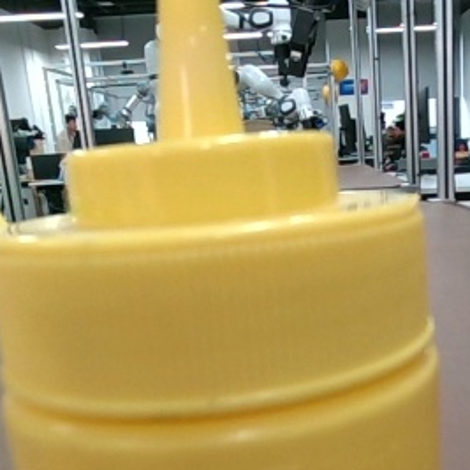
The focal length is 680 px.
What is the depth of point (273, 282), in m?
0.080
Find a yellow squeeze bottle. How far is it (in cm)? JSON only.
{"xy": [213, 333], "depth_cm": 7.9}
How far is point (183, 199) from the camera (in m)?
0.081
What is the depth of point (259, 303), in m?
0.080
